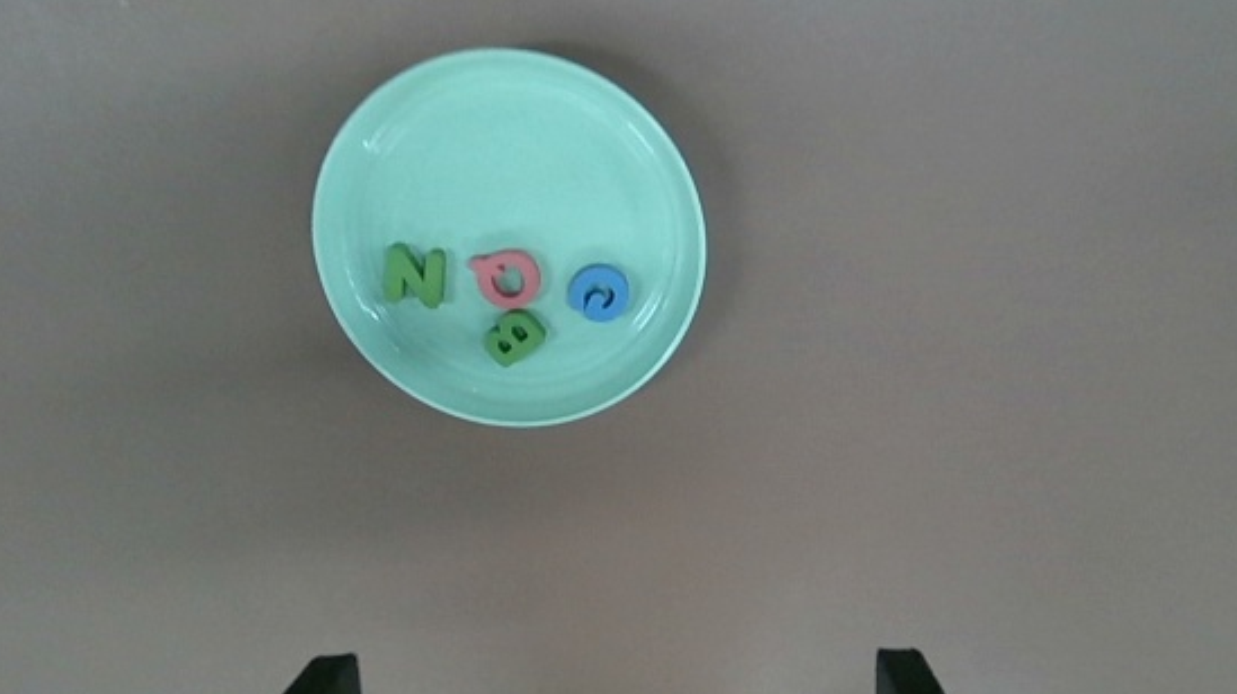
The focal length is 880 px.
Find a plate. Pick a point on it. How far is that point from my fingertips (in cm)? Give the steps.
Where the fingertips would meet: pixel (619, 665), depth ≈ 16.4 cm
Plate: pixel (487, 152), depth ≈ 44.3 cm
Ahead = object depth - fingertip depth = 44.3 - 16.4 = 27.9 cm
Right of the fingertips ≈ -8.5 cm
Down from the fingertips ≈ -16.0 cm
Straight-line distance = √(ahead² + right² + down²) = √(27.9² + (-8.5)² + (-16.0)²) = 33.3 cm
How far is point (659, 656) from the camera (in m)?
0.579
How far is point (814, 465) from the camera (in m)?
0.521
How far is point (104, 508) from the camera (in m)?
0.532
